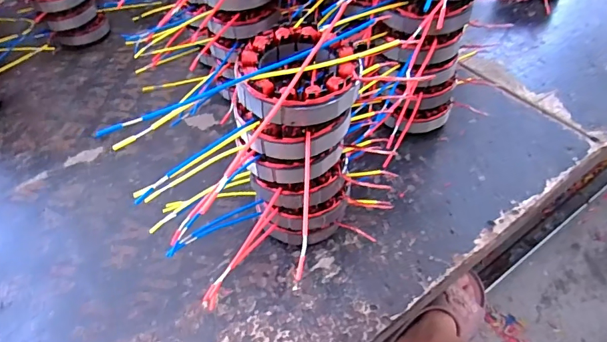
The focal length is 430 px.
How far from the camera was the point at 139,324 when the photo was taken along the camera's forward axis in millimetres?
371

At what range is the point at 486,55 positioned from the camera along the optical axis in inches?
24.70

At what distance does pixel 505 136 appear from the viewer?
0.519 meters

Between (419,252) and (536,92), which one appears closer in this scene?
(419,252)

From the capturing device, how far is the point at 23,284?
39.1 cm

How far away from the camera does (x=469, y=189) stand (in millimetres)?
471

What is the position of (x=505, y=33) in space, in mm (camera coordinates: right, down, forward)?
(298, -205, 670)

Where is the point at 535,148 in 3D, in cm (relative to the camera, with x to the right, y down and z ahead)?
(25.8, -2.5, 50.8)

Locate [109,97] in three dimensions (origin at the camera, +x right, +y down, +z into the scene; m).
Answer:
(-0.268, -0.101, 0.577)

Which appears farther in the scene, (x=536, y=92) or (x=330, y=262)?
(x=536, y=92)

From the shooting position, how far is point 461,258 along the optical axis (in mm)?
418

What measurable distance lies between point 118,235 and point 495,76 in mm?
505

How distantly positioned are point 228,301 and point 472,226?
0.808 ft

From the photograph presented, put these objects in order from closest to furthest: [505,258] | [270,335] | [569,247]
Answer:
1. [270,335]
2. [505,258]
3. [569,247]

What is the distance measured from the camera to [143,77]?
60.6cm

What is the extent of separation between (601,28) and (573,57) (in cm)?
10.0

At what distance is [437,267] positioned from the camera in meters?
0.412

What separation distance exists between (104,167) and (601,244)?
3.505ft

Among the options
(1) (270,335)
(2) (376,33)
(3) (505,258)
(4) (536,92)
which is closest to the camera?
(1) (270,335)

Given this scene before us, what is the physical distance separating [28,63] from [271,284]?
0.526 meters

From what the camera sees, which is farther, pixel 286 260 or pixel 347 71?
pixel 286 260

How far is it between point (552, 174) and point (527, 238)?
1.566 feet

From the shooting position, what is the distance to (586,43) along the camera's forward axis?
2.111ft
